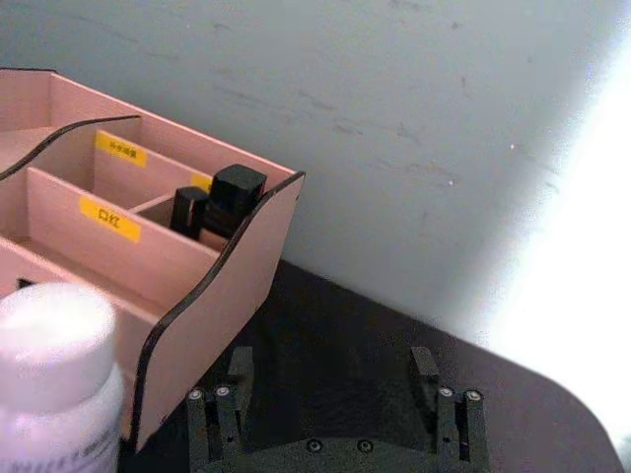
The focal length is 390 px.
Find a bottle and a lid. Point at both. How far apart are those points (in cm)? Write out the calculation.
Bottle: pixel (60, 373), depth: about 11.3 cm
Lid: pixel (57, 325), depth: about 11.6 cm
Offset across the image: about 1.4 cm
Depth offset = 11.6 - 11.3 = 0.3 cm
Distance = sqrt(offset across the image^2 + depth offset^2) = sqrt(1.4^2 + 0.3^2) = 1.4 cm
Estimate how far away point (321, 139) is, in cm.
41.3
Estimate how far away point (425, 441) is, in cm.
29.7
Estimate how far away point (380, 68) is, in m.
0.370
